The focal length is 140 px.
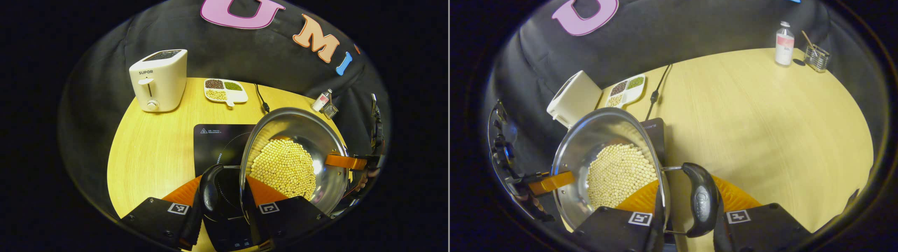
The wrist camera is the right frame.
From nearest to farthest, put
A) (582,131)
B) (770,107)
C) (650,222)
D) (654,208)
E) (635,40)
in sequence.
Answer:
(650,222) < (654,208) < (582,131) < (770,107) < (635,40)

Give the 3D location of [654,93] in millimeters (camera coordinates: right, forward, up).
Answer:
(-57, 367, 102)

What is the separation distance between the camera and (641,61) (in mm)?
466

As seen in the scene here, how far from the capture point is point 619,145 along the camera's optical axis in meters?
0.23

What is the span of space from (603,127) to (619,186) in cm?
12.2

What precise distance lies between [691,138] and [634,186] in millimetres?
162

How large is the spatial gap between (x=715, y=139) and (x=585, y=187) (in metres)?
0.30

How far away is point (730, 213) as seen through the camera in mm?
63

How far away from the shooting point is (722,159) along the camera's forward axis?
238 millimetres

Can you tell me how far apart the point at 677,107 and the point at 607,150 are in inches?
8.31

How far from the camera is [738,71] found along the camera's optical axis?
358 millimetres

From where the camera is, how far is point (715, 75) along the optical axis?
1.243 ft

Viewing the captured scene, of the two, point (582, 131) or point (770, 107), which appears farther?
point (770, 107)

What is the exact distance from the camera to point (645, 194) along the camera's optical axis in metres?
0.10

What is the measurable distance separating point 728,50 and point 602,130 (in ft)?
1.77

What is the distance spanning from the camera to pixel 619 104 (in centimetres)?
40.7

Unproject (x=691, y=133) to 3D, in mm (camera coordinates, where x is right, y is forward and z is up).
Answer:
(39, 295, -19)

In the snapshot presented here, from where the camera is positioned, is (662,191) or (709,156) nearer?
(662,191)

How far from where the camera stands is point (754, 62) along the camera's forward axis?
1.186 feet

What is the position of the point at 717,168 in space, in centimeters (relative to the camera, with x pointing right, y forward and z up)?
(7.9, 23.0, -9.2)

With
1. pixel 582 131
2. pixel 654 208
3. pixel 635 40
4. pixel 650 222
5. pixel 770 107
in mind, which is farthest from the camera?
pixel 635 40

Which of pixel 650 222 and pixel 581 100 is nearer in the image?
pixel 650 222

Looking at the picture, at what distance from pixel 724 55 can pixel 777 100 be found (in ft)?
0.99
